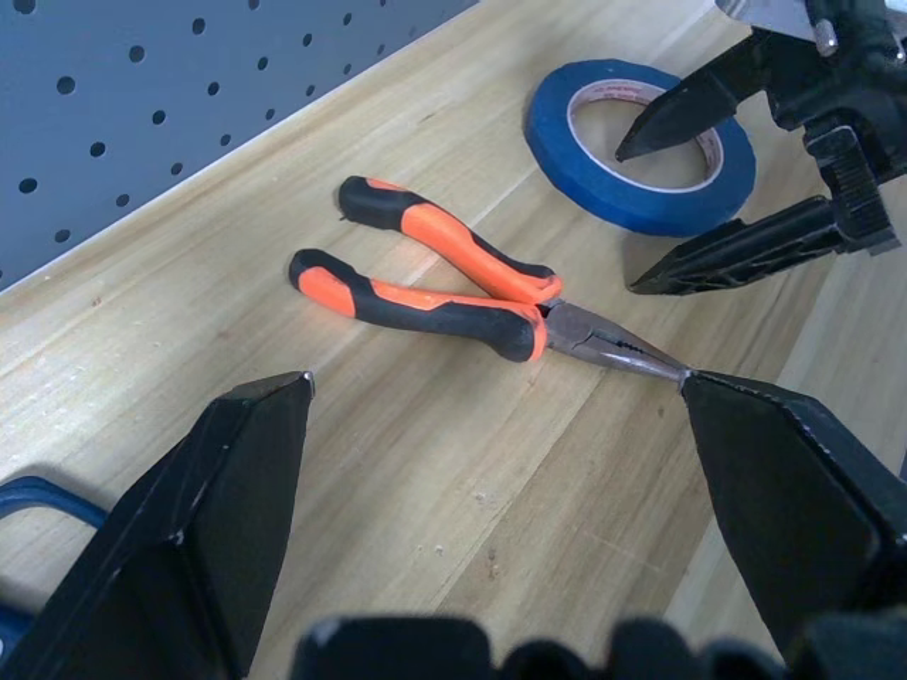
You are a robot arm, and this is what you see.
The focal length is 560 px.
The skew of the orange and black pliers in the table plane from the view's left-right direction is 25 degrees.
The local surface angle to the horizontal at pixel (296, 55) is 89 degrees.
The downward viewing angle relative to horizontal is 59 degrees.
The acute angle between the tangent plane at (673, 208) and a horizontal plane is 5 degrees.
